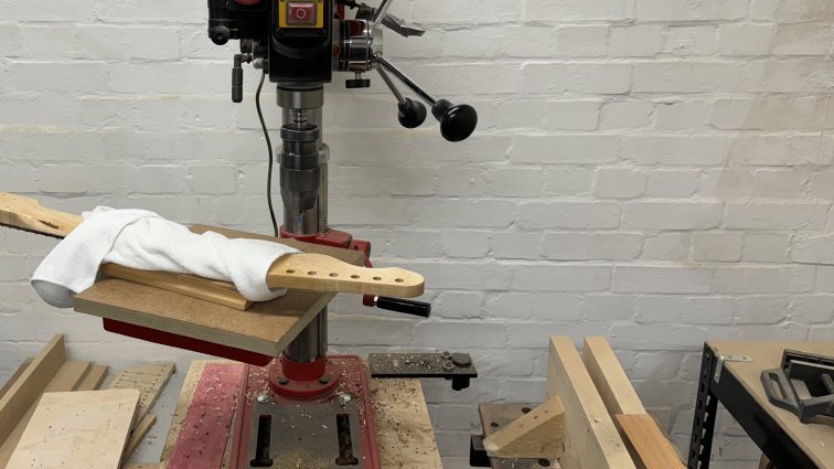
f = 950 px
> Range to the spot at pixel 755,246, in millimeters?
About 1795 millimeters
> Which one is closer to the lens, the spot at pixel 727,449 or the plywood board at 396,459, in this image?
The plywood board at 396,459
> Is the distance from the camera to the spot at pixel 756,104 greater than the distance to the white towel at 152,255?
Yes
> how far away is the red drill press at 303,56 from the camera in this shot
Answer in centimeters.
About 129.1 centimeters
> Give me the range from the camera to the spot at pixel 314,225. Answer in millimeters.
About 1426 millimeters
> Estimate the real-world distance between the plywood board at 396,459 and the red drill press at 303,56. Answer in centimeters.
About 60.1 centimeters
